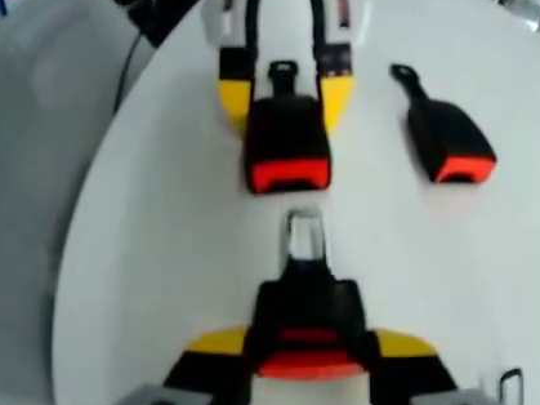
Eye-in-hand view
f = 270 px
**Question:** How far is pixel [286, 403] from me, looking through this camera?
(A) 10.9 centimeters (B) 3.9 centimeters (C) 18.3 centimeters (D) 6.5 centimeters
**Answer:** (A)

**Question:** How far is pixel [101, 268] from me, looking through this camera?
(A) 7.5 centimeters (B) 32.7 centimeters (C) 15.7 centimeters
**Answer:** (C)

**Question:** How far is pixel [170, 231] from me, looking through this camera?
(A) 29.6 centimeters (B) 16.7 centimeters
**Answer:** (B)

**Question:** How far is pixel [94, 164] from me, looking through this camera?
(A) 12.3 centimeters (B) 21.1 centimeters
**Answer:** (B)

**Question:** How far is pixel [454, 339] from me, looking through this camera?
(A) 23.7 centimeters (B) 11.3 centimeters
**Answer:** (B)

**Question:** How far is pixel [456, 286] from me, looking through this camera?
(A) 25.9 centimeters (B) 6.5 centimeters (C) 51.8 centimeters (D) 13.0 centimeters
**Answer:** (D)

